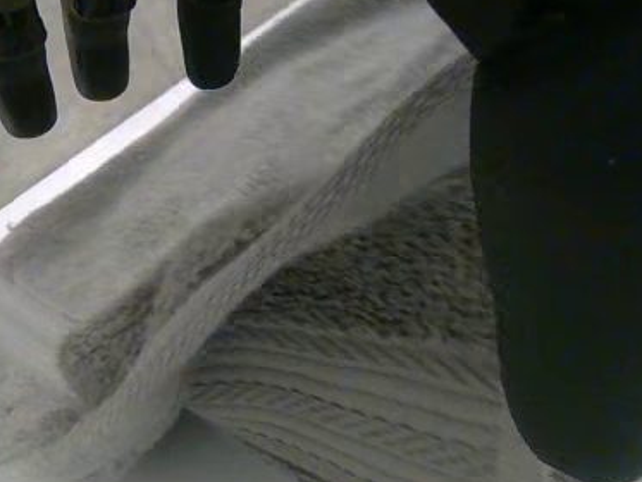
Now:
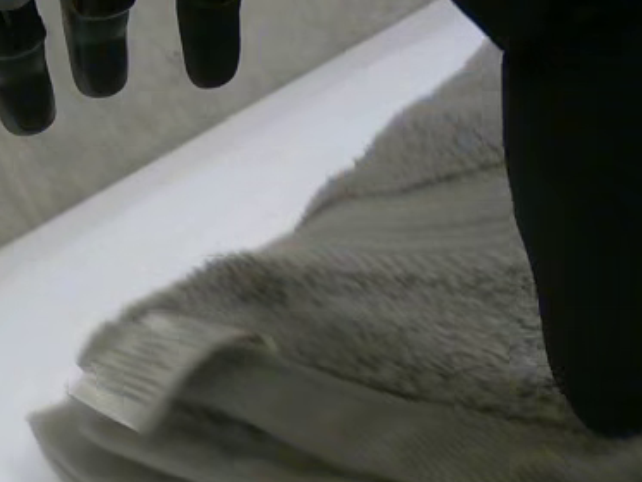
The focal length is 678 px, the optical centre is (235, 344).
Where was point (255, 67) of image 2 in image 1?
out of view
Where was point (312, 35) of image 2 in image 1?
out of view
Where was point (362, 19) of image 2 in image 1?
out of view
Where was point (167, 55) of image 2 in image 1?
out of view
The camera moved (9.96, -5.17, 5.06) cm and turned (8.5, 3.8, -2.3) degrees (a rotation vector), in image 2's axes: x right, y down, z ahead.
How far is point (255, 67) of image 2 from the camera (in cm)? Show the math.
Match in image 1: out of view, so can't triangulate
Depth by eye ≈ 73.9 cm
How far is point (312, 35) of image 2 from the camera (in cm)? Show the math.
Match in image 1: out of view, so can't triangulate
Depth by eye ≈ 76.2 cm
